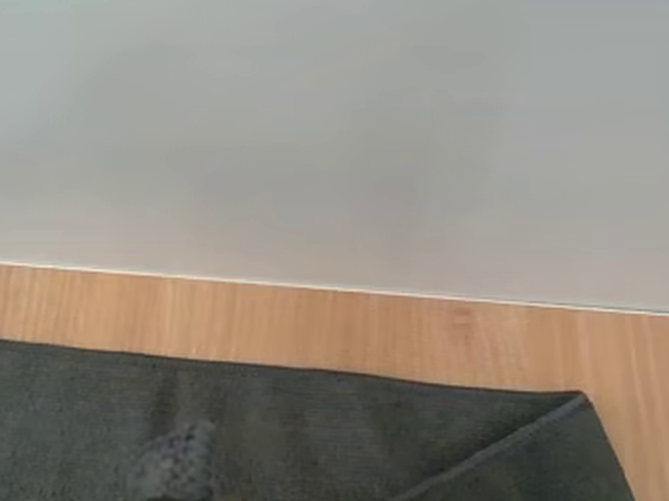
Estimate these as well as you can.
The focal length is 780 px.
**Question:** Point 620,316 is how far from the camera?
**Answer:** That's 338 mm.

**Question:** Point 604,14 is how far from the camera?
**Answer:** That's 198 mm.

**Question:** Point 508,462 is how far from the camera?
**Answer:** That's 305 mm.

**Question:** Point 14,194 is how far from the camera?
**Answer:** That's 292 mm.

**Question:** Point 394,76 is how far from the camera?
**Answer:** That's 222 mm.

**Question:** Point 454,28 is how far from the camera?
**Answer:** That's 205 mm.

